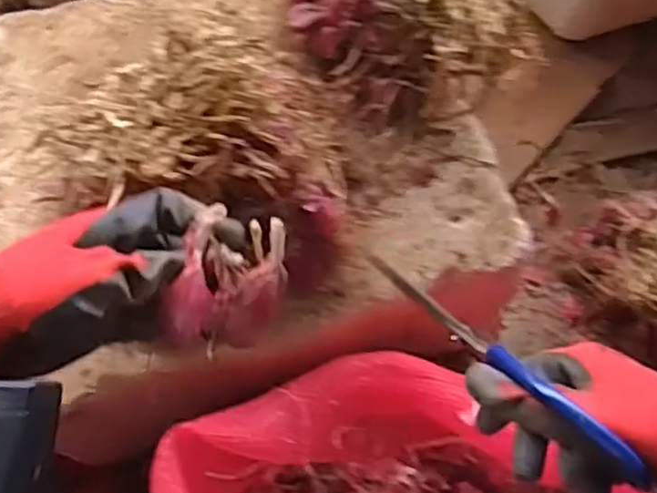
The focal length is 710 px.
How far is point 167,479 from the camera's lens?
46.2 centimetres

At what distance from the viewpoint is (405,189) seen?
0.62m

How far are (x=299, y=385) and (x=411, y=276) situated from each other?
0.13 meters

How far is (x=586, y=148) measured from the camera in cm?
98.7

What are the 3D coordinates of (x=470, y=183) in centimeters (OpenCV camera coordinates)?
(12.7, -5.8, 61.9)

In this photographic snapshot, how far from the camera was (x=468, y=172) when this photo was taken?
0.63 m

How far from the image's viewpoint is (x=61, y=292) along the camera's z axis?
0.33 metres

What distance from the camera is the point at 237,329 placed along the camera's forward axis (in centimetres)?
37.9

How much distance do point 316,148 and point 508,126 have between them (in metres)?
0.58

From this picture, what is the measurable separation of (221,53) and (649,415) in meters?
0.32

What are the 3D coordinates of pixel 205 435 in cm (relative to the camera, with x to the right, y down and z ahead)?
(-8.1, 12.4, 49.0)

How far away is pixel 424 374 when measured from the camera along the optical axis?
533mm

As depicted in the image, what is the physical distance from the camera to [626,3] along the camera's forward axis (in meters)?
1.01

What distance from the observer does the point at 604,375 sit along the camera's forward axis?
0.37 metres

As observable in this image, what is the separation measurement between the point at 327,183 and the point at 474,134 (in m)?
0.20

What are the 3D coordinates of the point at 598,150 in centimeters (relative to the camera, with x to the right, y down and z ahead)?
(38.2, -13.8, 97.6)

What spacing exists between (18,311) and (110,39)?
0.42 metres
